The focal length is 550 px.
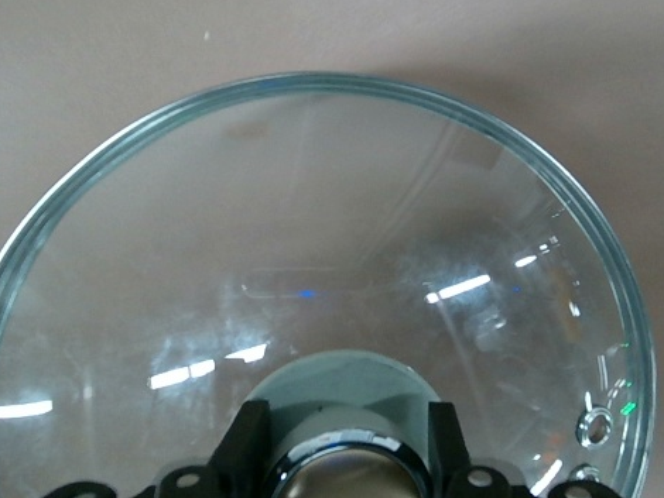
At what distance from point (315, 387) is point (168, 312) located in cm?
12.8

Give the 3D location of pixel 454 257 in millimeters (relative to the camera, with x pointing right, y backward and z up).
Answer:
(55, -245, -4)

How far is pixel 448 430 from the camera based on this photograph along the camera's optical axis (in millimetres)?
139

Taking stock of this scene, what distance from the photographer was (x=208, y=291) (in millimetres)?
264

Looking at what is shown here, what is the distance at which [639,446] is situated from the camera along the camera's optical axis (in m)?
0.201

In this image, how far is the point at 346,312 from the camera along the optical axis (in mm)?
257

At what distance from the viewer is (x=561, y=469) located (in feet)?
0.736

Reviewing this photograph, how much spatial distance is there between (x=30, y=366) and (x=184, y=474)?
153 mm

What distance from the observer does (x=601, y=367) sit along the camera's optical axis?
0.218 metres

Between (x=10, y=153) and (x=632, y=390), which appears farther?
(x=10, y=153)

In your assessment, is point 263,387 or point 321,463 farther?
point 263,387

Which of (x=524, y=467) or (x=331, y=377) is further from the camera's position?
(x=524, y=467)

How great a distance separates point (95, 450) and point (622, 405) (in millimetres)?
220

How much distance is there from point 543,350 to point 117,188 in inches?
7.93

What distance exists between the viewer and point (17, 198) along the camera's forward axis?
274mm

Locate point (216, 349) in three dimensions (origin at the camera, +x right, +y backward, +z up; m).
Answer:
(-0.053, -0.263, -0.046)

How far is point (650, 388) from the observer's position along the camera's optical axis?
20.0 centimetres
